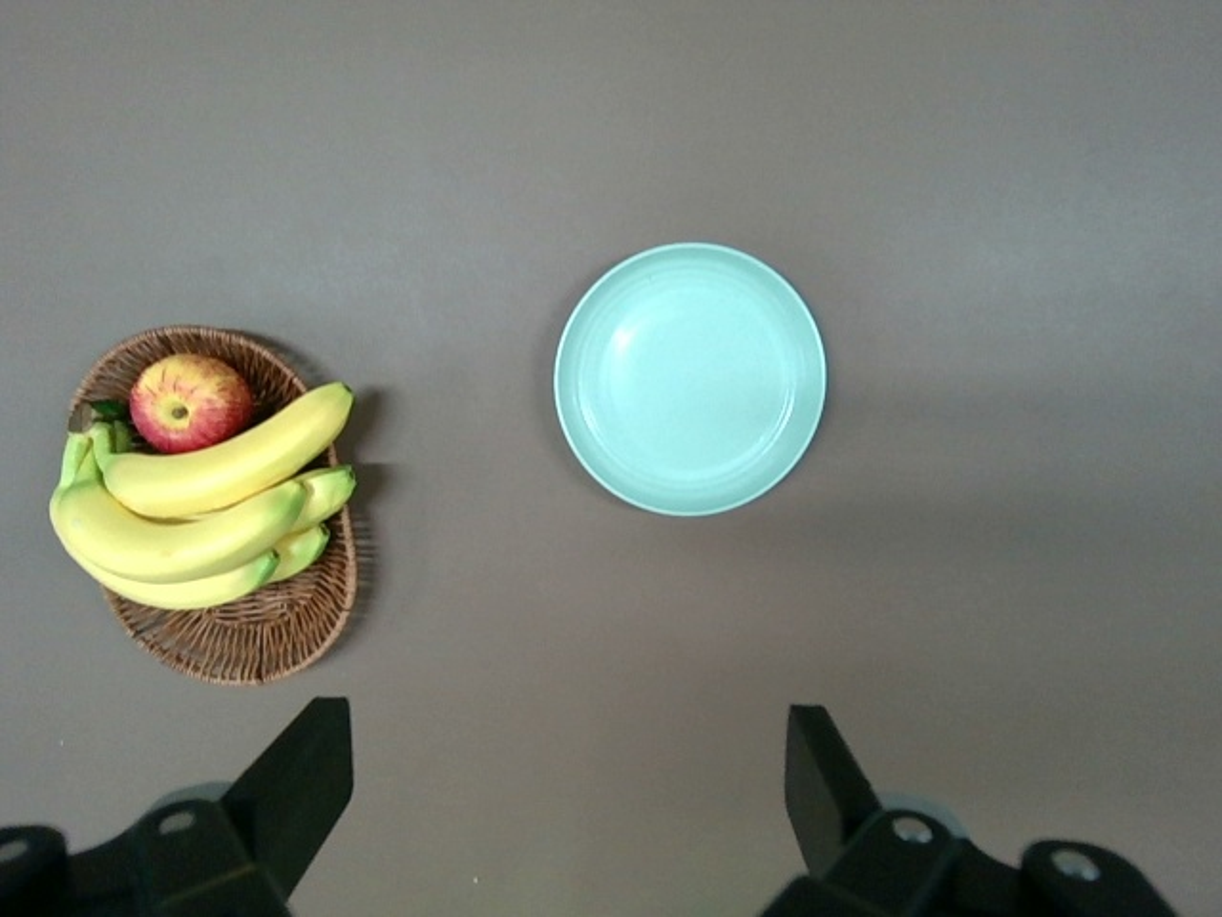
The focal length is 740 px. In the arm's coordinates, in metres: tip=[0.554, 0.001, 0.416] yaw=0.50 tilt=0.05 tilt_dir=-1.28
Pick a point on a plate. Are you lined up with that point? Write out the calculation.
Plate: pixel (690, 358)
Spot straight below the gripper: (609, 475)
Error right in the picture ~ 0.063 m
Error up in the picture ~ 0.086 m
Picture right, in the arm's axes = (cos(yaw), sin(yaw)) = (cos(0.50), sin(0.50)) = (0.878, 0.479)
Picture up, in the arm's axes = (-sin(yaw), cos(yaw)) = (-0.479, 0.878)
Move = error right * picture right + error up * picture up = 0.063 * (0.878, 0.479) + 0.086 * (-0.479, 0.878) = (0.014, 0.106) m
Goal = tip + move = (0.554, 0.001) + (0.014, 0.106) = (0.568, 0.107) m
Length of the move = sqrt(0.014**2 + 0.106**2) = 0.107 m
Lined up (within 0.02 m)? 0.107 >= 0.02, so no
